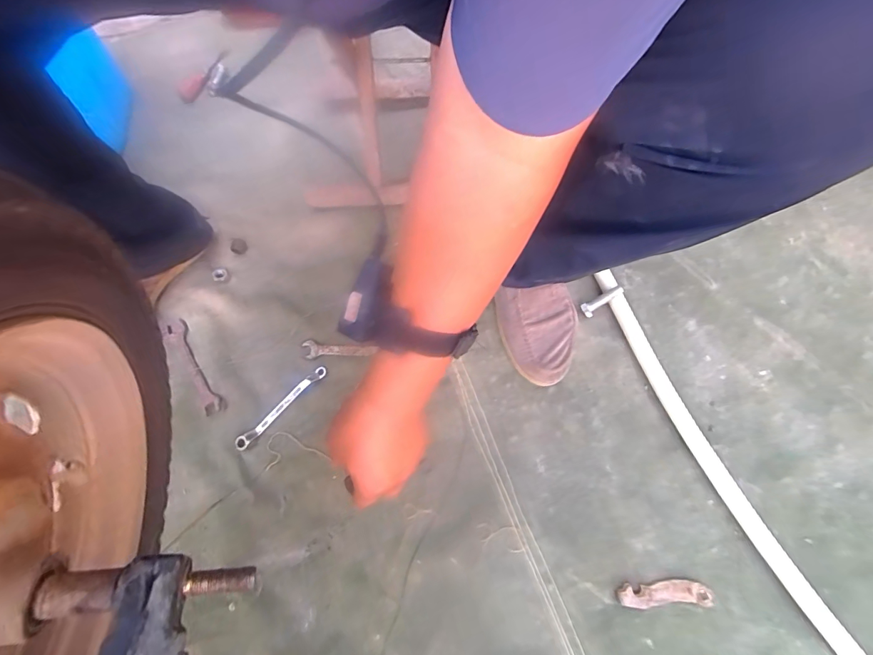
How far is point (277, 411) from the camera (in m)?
0.535
